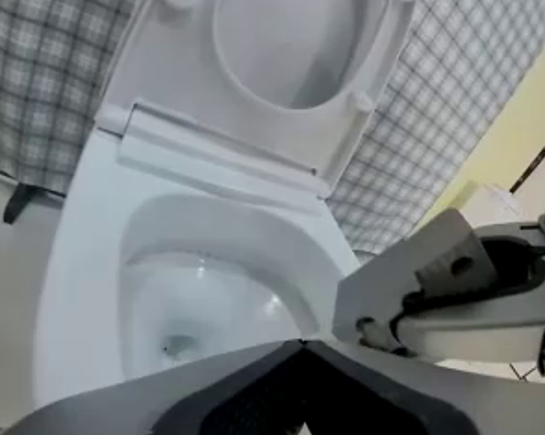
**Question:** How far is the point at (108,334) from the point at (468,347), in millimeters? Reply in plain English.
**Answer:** Straight-line distance, the point at (108,334) to the point at (468,347): 204 millimeters.

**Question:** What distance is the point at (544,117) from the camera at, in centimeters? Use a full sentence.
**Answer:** Along the camera's viewing axis, the point at (544,117) is 100.7 centimeters out.

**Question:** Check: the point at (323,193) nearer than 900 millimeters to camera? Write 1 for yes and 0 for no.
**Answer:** 1

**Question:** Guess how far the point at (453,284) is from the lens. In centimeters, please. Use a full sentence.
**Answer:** The point at (453,284) lies at roughly 12.5 centimeters from the camera.

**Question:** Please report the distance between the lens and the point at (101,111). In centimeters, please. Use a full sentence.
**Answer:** Measured from the camera, the point at (101,111) is 28.8 centimeters away.

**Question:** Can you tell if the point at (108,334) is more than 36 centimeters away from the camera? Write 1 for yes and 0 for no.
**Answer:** 0

